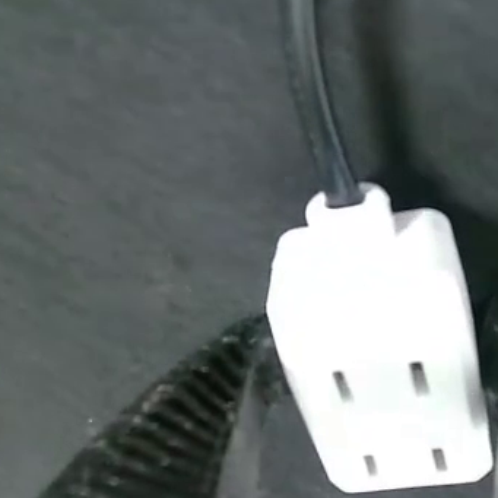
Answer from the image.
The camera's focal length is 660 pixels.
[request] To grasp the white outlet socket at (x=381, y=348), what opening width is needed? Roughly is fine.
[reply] roughly 3 cm
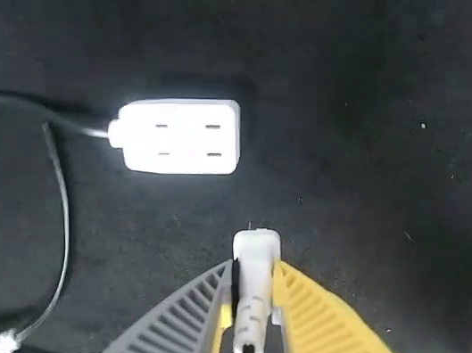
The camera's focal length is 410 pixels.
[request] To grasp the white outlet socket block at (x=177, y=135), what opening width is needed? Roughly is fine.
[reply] roughly 3 cm
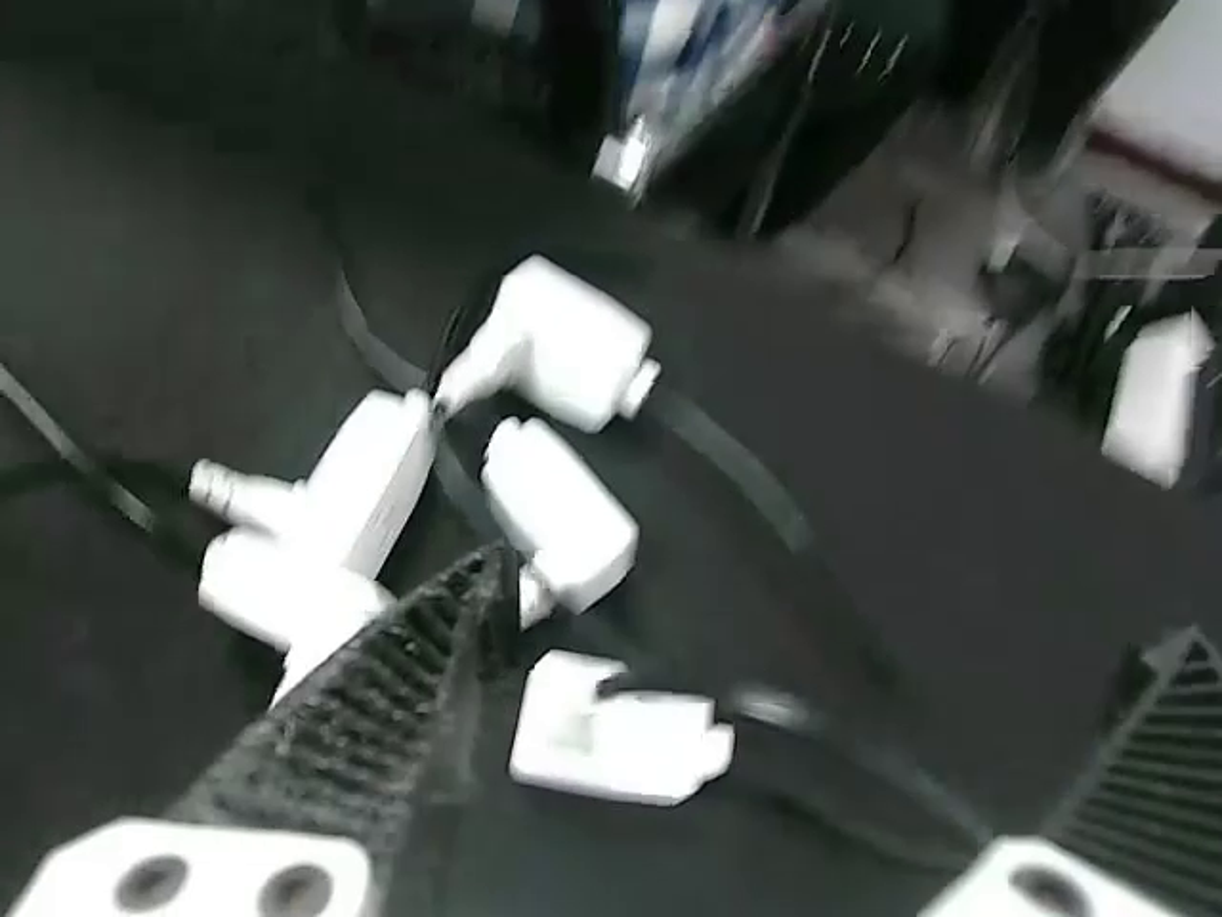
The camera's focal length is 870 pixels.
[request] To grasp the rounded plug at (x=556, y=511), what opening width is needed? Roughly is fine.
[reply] roughly 3 cm
